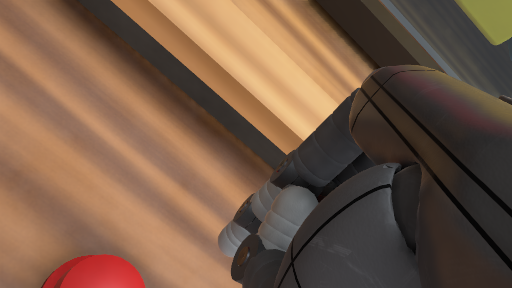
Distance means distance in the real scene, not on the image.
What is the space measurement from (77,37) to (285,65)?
145 millimetres

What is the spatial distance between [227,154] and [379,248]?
0.265 metres

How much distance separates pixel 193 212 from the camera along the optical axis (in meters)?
0.294

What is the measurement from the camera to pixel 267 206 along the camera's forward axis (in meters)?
0.137

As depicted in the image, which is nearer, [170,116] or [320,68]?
[170,116]

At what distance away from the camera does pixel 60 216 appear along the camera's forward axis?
9.43 inches

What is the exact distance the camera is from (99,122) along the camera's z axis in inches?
10.96

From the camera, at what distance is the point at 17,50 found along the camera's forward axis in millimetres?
265

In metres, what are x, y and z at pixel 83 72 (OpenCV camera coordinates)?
(-0.113, -0.047, 0.287)

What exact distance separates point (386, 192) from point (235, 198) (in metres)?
0.250

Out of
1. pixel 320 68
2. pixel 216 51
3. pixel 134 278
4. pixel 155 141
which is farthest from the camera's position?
pixel 320 68

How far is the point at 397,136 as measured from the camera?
8.7 centimetres

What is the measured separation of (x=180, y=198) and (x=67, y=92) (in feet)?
0.322

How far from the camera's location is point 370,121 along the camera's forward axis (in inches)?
3.88

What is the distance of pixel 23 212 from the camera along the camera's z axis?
229 millimetres

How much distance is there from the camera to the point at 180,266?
271 mm

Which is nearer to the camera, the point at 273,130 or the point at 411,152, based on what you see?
the point at 411,152

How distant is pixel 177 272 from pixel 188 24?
0.153 m

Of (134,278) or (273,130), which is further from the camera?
(273,130)

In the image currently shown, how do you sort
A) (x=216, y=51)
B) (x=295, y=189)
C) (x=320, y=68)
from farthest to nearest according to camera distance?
1. (x=320, y=68)
2. (x=216, y=51)
3. (x=295, y=189)

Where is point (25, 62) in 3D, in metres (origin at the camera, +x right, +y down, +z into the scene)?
(-0.140, -0.049, 0.265)

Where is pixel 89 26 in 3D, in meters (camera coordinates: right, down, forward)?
(-0.116, -0.082, 0.305)

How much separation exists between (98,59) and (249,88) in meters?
0.107
